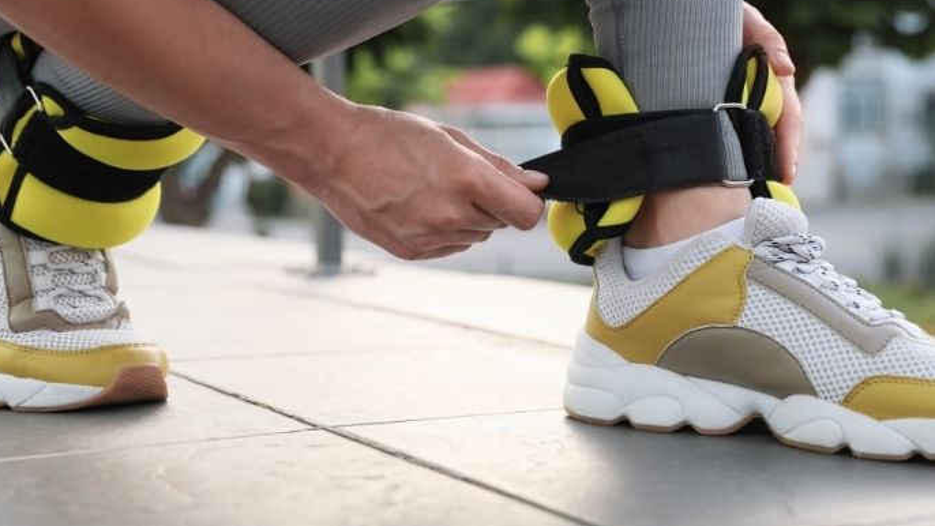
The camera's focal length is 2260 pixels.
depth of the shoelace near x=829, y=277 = 1.23 metres.
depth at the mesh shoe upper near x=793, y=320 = 1.21 metres.
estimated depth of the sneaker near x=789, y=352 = 1.21 metres.
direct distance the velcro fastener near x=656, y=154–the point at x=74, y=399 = 0.36 metres.
